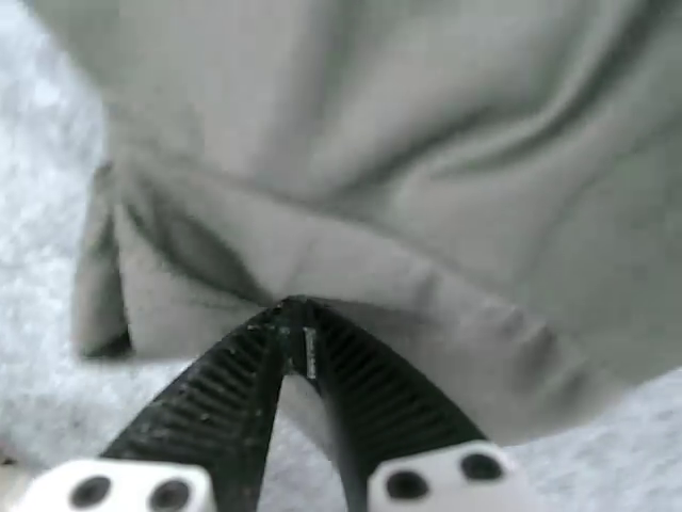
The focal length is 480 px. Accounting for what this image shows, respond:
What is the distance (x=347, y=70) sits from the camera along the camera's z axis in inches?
3.91

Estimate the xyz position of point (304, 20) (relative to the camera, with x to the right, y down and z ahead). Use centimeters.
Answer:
(-0.6, -4.4, 9.3)

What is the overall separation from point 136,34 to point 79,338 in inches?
3.17

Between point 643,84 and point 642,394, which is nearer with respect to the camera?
point 643,84

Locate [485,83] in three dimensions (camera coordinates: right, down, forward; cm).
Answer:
(3.0, -3.4, 9.9)

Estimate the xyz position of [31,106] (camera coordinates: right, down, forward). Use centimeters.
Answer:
(-6.7, -3.1, 10.6)

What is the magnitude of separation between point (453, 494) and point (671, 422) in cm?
11.2

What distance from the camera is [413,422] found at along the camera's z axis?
0.090 meters

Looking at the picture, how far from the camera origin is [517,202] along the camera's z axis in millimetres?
109

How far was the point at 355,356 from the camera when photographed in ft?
0.356

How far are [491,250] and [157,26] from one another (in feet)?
0.286

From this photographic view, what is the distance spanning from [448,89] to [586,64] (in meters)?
0.028

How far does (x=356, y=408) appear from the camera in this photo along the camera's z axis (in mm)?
94

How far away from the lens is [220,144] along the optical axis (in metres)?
0.108

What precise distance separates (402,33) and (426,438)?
0.077 m

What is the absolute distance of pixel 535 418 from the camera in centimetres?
13.4

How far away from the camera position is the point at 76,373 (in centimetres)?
14.0

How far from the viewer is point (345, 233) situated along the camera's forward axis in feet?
0.383

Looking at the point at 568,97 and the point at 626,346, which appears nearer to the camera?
the point at 568,97

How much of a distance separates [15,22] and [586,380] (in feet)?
0.518

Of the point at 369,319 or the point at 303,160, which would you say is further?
the point at 369,319
